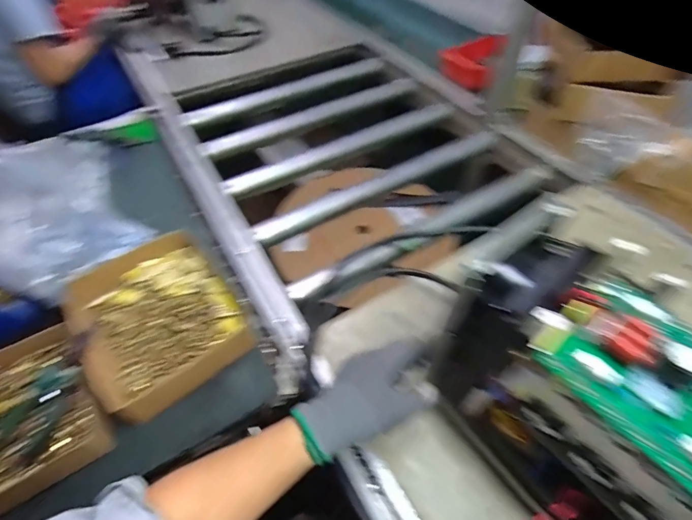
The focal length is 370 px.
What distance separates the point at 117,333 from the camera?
1.580 ft

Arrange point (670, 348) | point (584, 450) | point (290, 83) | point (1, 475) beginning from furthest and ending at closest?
point (290, 83)
point (1, 475)
point (584, 450)
point (670, 348)

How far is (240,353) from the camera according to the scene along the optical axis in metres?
0.472

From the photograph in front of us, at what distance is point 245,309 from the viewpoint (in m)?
0.520

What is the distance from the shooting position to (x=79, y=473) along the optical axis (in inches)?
15.58

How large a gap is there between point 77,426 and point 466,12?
187.0cm

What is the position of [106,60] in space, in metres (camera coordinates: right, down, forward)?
(-0.749, -0.622, 1.164)

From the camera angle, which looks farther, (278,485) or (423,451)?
(423,451)

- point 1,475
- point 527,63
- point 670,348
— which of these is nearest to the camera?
point 670,348

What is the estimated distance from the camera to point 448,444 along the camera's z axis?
0.440 meters

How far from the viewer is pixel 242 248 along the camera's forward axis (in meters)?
0.624

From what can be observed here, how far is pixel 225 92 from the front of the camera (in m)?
1.013

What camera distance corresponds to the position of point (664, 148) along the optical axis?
59.5 centimetres

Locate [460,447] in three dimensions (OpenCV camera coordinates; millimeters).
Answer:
(134, 219, 435)

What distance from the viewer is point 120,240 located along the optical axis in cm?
54.4

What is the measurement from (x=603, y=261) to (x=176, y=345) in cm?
48.1

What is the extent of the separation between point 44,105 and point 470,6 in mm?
1599

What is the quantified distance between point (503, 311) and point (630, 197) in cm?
57.2

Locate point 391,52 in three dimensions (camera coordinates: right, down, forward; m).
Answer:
(0.139, -0.636, 1.140)

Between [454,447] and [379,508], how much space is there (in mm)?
109

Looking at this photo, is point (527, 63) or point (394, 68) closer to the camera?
point (527, 63)

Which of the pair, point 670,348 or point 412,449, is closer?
point 670,348

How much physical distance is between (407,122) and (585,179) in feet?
1.324
